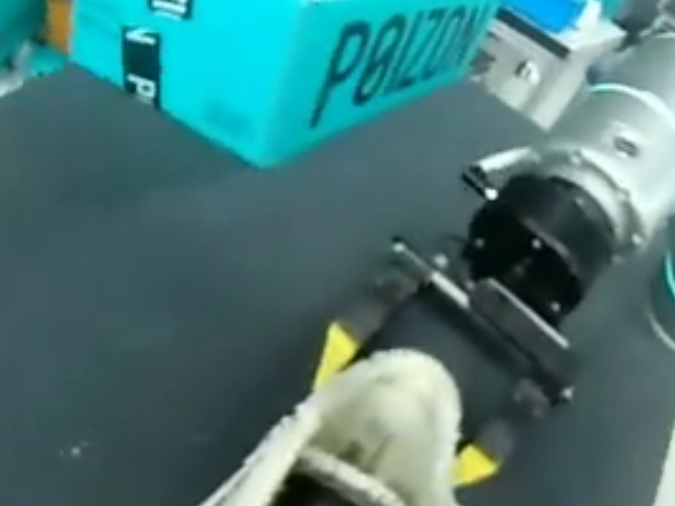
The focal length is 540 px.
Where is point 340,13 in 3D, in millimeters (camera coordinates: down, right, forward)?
(-186, 0, 383)

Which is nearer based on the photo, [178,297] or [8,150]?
[178,297]

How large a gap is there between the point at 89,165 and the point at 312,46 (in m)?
0.193

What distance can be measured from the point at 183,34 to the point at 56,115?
0.144 m

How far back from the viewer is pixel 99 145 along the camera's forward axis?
41.9 centimetres

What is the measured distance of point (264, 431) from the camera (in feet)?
0.942

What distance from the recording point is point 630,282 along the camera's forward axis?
54.2 centimetres

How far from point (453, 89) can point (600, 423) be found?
0.493 m

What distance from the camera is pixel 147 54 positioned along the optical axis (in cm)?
42.5

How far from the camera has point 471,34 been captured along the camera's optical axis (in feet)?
2.129

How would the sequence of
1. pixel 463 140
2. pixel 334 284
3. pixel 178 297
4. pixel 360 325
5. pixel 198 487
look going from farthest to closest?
pixel 463 140
pixel 334 284
pixel 178 297
pixel 360 325
pixel 198 487

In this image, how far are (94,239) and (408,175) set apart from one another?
0.292m

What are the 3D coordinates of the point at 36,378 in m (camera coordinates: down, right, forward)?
(0.061, -0.173, 0.266)

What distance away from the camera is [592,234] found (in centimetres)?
26.1

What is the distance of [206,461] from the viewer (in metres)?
0.264

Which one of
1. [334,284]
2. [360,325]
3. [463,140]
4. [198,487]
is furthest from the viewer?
[463,140]

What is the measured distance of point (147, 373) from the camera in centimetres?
29.1

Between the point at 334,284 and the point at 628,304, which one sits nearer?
the point at 334,284

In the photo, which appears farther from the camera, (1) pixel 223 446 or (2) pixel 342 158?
(2) pixel 342 158

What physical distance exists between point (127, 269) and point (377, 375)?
0.182 meters

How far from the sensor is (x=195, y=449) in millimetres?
267

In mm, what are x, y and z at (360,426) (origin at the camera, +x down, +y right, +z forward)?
(90, 12, 270)

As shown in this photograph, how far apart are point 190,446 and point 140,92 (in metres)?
0.331
